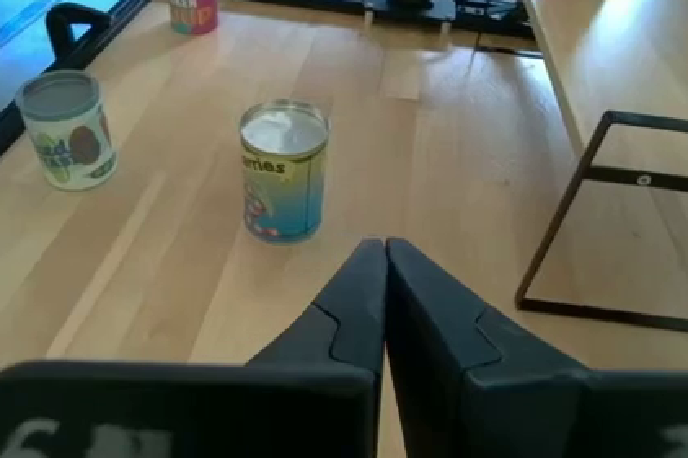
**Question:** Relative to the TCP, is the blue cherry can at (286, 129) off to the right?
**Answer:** No.

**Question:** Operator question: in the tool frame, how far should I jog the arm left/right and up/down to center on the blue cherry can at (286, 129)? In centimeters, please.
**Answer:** Left: 4.6 centimeters / down: 5.1 centimeters.

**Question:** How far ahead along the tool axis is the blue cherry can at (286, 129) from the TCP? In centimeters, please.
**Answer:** Approximately 28.7 centimeters.

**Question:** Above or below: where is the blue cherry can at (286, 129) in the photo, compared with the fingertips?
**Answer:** Above.

